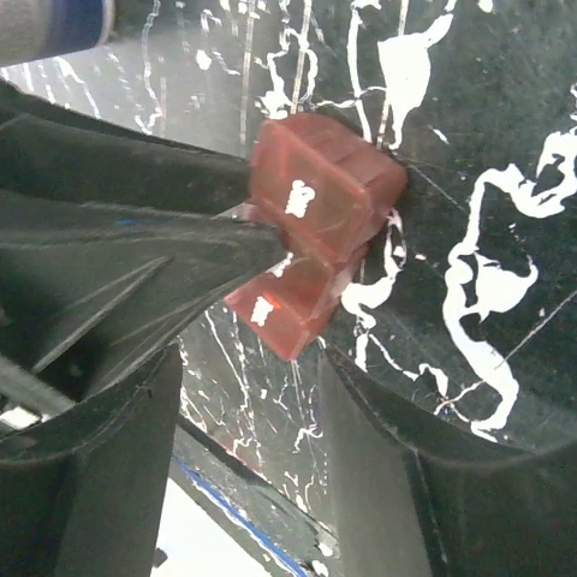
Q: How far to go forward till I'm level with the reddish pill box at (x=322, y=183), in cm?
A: 2.1 cm
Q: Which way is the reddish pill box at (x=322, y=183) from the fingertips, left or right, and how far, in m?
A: 0.020 m right
